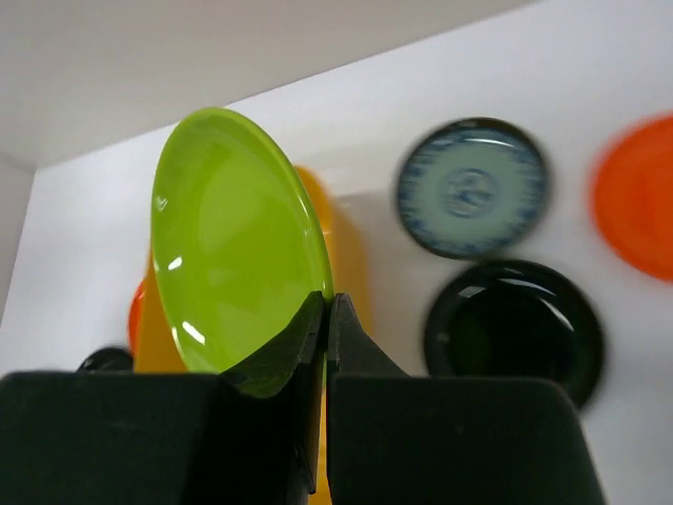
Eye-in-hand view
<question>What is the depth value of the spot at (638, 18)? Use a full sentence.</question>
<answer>Measured from the camera, the spot at (638, 18) is 39.8 centimeters away.</answer>
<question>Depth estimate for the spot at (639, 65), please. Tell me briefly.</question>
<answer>The depth at the spot at (639, 65) is 38.6 centimeters.</answer>
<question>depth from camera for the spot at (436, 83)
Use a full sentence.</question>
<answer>The z-distance from the camera to the spot at (436, 83) is 47.1 centimeters.</answer>
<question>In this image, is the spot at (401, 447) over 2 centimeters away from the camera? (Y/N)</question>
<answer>Y</answer>
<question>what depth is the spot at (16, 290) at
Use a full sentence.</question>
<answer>The photo places the spot at (16, 290) at a depth of 70.4 centimeters.</answer>
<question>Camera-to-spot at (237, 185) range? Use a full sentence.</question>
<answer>In this image, the depth of the spot at (237, 185) is roughly 19.3 centimeters.</answer>
